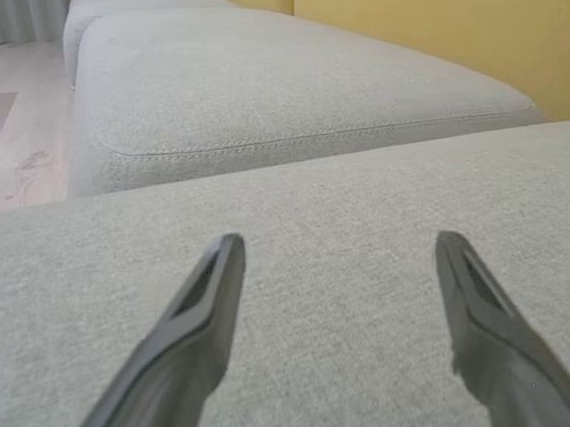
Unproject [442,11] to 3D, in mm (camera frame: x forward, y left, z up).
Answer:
(820, -274, 352)

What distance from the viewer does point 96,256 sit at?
200mm

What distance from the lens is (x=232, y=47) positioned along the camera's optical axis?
2.302ft

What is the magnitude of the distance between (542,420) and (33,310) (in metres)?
0.156

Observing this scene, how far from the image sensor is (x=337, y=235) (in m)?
0.200

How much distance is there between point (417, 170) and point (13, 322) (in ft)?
0.666

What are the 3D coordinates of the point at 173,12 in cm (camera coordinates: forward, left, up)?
(116.0, 25.7, 46.9)

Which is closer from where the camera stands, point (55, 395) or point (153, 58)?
point (55, 395)

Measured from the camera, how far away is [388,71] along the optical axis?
0.613m

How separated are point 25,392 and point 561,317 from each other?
156mm

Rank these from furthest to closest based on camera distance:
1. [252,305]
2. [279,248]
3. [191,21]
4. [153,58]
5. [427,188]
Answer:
[191,21], [153,58], [427,188], [279,248], [252,305]

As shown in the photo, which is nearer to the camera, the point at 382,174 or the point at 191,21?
the point at 382,174

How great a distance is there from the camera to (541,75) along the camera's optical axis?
64.1 cm

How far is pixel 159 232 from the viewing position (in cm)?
21.5

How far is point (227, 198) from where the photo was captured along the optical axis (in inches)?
9.71

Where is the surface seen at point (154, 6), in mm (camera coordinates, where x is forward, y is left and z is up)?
(1439, 373, 597)

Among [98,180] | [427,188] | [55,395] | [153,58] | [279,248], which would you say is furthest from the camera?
[153,58]

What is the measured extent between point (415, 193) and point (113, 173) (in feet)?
1.005

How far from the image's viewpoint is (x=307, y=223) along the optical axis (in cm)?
21.3

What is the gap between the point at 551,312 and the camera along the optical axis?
14.8 cm

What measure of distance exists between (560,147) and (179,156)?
31.0cm

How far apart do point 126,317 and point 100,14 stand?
1464 millimetres

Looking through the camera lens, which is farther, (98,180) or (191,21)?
(191,21)
